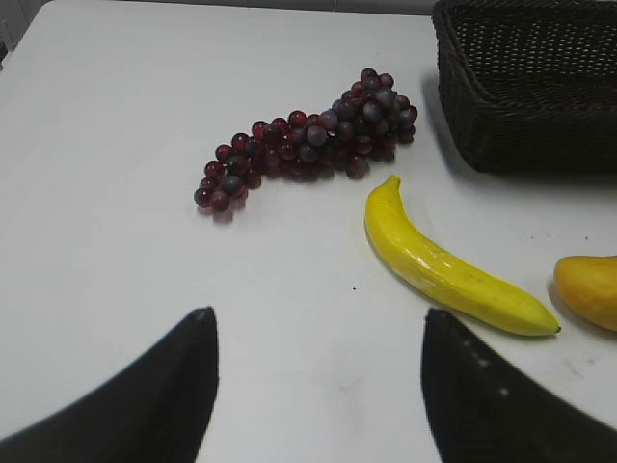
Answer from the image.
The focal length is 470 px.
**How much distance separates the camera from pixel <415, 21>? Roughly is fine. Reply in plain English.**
Estimated at 26 inches.

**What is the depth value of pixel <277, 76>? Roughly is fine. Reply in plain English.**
It's roughly 22 inches from the lens.

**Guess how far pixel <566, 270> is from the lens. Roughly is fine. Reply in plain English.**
That's 15 inches.

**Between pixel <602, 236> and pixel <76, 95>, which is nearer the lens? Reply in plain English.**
Pixel <602, 236>, it seems.

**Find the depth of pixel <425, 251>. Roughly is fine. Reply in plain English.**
It's about 15 inches away.

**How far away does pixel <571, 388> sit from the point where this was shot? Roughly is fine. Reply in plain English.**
The camera is 14 inches from pixel <571, 388>.

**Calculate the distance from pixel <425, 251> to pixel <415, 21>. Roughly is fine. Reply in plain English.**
Straight line: 16 inches.

